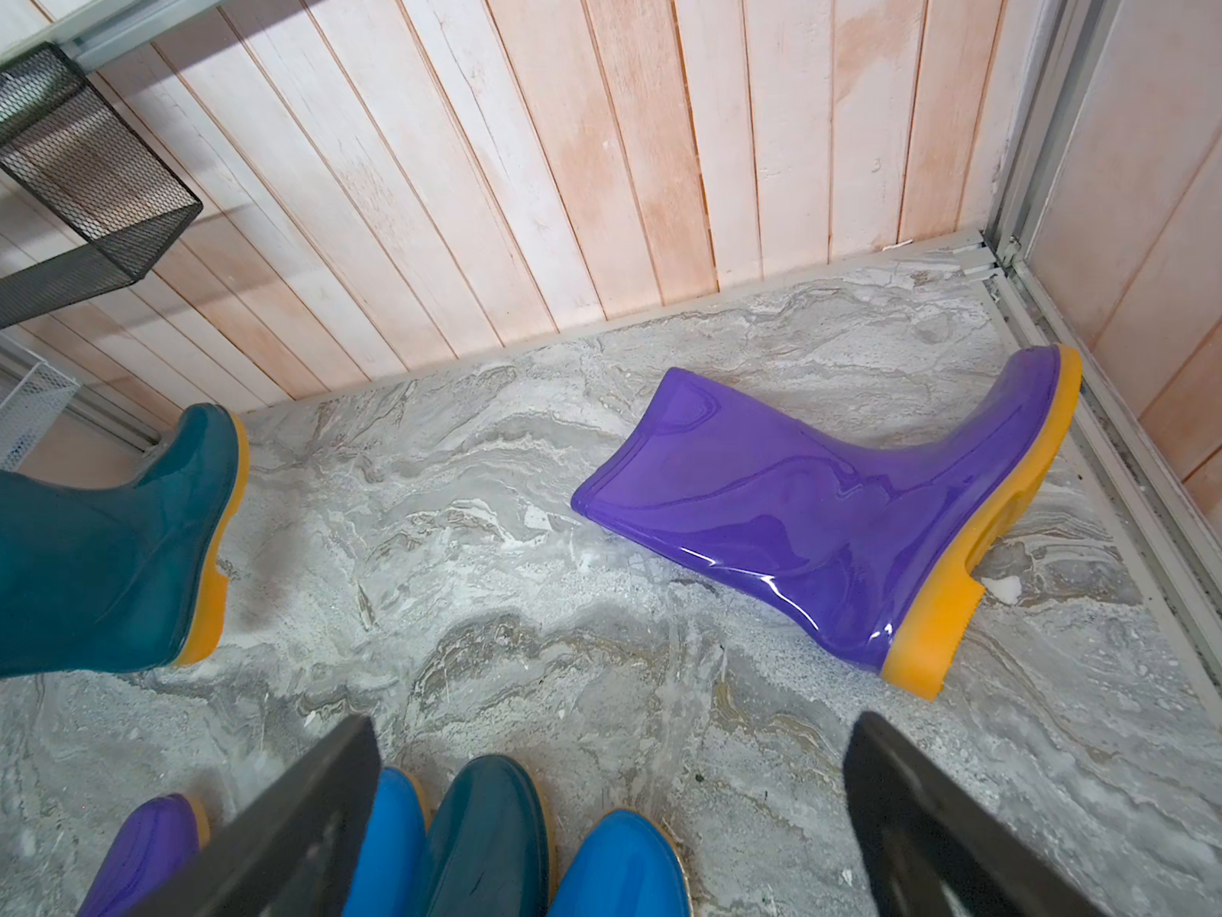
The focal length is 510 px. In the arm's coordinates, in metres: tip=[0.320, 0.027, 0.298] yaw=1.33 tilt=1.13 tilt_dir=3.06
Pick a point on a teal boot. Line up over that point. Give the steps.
Teal boot: pixel (56, 578)
Spot straight below the gripper: (769, 830)
Gap right in the image ~ -0.398 m
Gap up in the image ~ 0.114 m
Image right, in the arm's axes = (cos(yaw), sin(yaw)) = (cos(1.33), sin(1.33)) = (0.238, 0.971)
Image up, in the arm's axes = (-sin(yaw), cos(yaw)) = (-0.971, 0.238)
Move = gap right * image right + gap up * image up = -0.398 * (0.238, 0.971) + 0.114 * (-0.971, 0.238) = (-0.205, -0.359) m
New position = tip + move = (0.320, 0.027) + (-0.205, -0.359) = (0.115, -0.332) m
Length of the move = sqrt((-0.205)**2 + (-0.359)**2) = 0.413 m
Lined up to begin with (within 0.02 m)? 0.413 >= 0.02, so no
